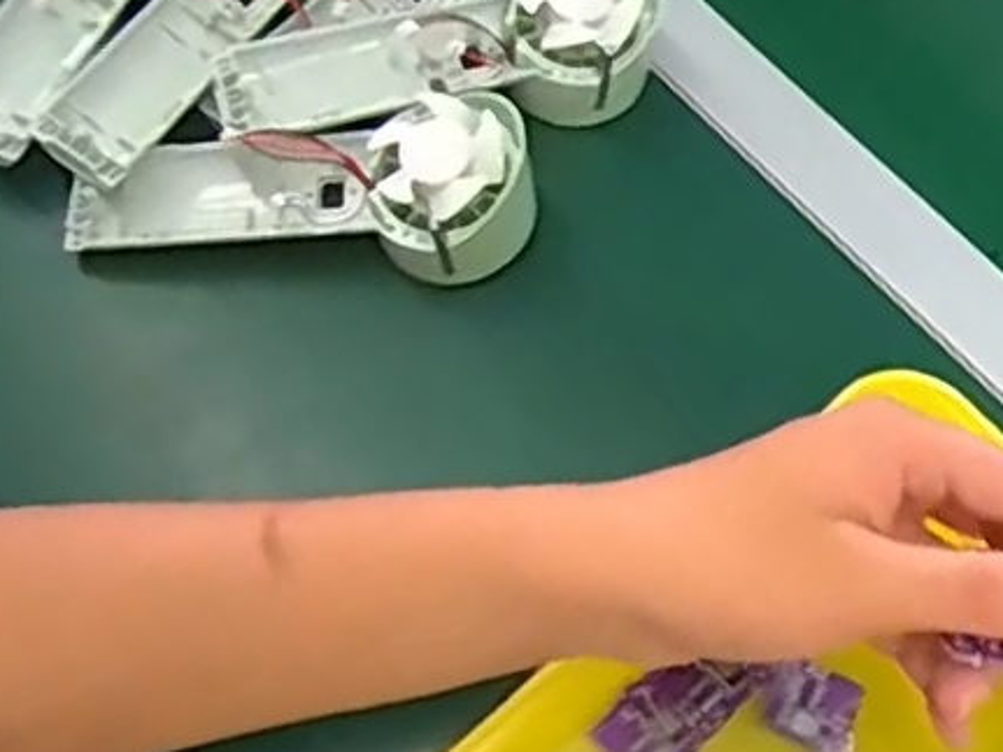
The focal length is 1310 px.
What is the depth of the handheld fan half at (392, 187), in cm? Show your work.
Endpoints: (69, 193), (537, 193)
Physical size ≈ 18.1 cm
Size in pixels = 537 - 69 = 468 px
Depth = focal length × physical size / size in pixels = 1310 × 18.1 / 468 = 50.7 cm
